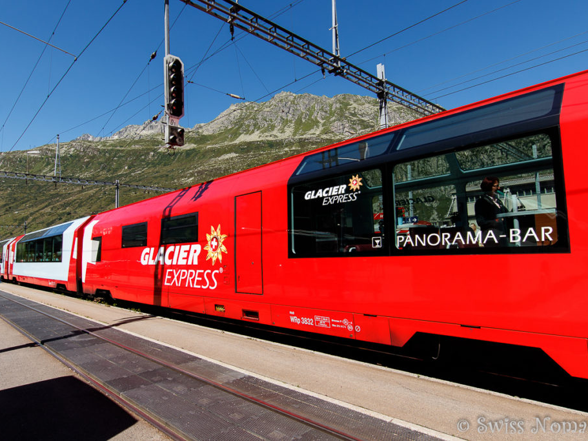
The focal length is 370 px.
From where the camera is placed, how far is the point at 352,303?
553 centimetres

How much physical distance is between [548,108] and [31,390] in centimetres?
735

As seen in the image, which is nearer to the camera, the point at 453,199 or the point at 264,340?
the point at 453,199

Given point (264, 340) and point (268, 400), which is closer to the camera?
point (268, 400)

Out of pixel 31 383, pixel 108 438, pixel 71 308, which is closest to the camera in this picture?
pixel 108 438

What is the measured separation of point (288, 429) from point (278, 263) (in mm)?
3392

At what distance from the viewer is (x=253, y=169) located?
8075mm

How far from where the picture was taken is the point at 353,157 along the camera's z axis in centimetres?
599

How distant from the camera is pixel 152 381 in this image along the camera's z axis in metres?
5.13

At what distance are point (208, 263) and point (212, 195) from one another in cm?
162

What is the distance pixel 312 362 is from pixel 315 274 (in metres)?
1.39

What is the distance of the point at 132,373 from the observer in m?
5.52

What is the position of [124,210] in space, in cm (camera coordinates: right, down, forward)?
(-608, -37, 1323)

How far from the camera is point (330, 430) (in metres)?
3.61

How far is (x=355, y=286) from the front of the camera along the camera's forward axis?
5.52 meters

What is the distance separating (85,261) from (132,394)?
12.6 meters

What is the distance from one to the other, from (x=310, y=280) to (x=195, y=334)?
11.9 feet

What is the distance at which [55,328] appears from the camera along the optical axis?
9.12m

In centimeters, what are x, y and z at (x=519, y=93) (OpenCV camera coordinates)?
(279, -158, 469)

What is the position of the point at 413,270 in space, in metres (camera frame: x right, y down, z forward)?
(1.55, 0.64, 4.87)

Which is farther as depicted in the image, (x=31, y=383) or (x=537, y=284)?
(x=31, y=383)

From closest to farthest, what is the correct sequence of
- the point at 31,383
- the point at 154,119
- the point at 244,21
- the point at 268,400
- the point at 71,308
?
the point at 268,400, the point at 31,383, the point at 244,21, the point at 71,308, the point at 154,119

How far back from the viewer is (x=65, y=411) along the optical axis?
426 cm
